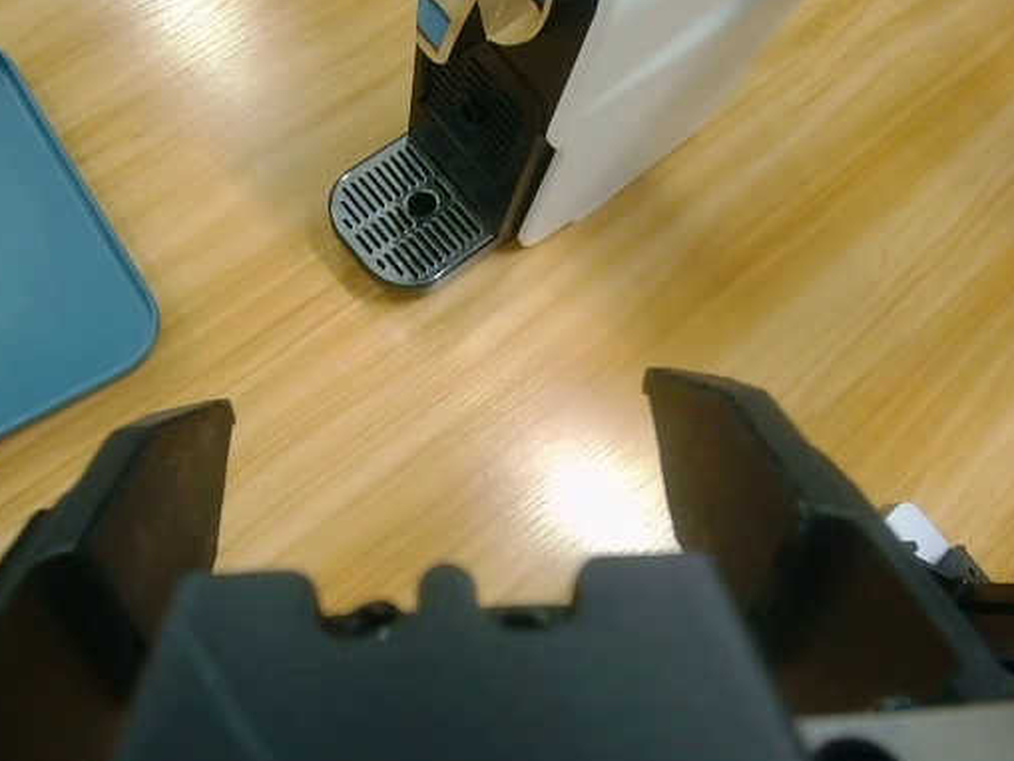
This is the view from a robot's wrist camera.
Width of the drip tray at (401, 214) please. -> About 8.5 cm.
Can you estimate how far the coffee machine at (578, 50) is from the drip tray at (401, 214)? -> About 14.8 cm.
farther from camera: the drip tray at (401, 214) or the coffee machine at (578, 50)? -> The drip tray.
